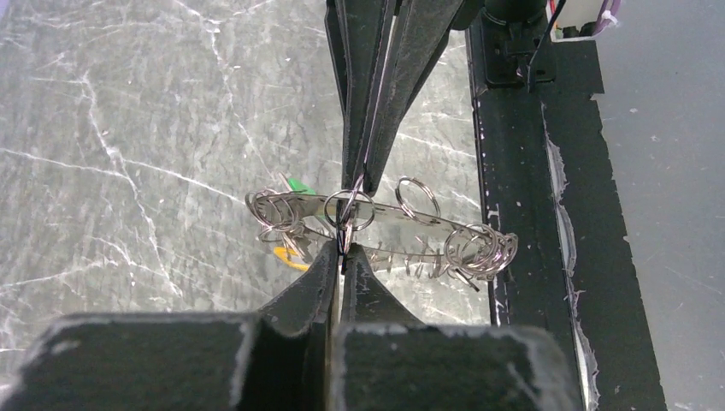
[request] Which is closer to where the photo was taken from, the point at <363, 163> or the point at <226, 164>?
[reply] The point at <363, 163>.
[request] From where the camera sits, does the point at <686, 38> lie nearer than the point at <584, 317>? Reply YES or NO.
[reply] NO.
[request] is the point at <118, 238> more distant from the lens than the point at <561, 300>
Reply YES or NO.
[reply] YES.
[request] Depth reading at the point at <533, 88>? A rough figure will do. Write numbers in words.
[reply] Fifteen inches.
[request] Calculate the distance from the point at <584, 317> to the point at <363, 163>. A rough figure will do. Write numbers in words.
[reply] Eleven inches.
